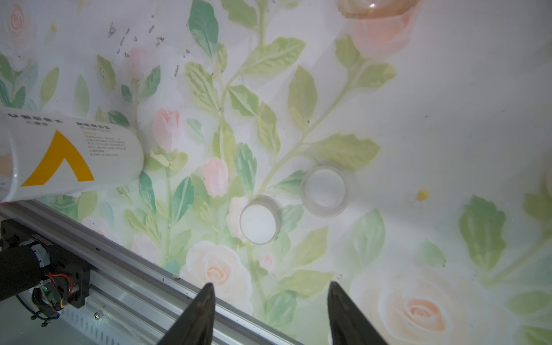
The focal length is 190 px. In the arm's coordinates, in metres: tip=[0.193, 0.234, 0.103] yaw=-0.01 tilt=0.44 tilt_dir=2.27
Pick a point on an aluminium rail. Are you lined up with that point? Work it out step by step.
Aluminium rail: pixel (134, 284)
Going straight down, the gripper lands at: (301, 223)
Offset right in the image ≈ -0.227 m
Offset up in the image ≈ -0.105 m
Image right, in the arm's axes = (cos(yaw), sin(yaw)) = (cos(-0.01), sin(-0.01)) = (1.000, -0.010)
Image up, in the arm's axes = (-sin(yaw), cos(yaw)) = (0.010, 1.000)
Move = offset right × image right + offset up × image up = -0.227 × (1.000, -0.010) + (-0.105) × (0.010, 1.000) = (-0.228, -0.103) m
New position = tip + move = (0.193, 0.234) + (-0.228, -0.103) = (-0.035, 0.131) m
Distance to move = √((-0.228)² + (-0.103)²) = 0.250 m
Lined up (within 0.02 m)? 0.250 ≥ 0.02, so no
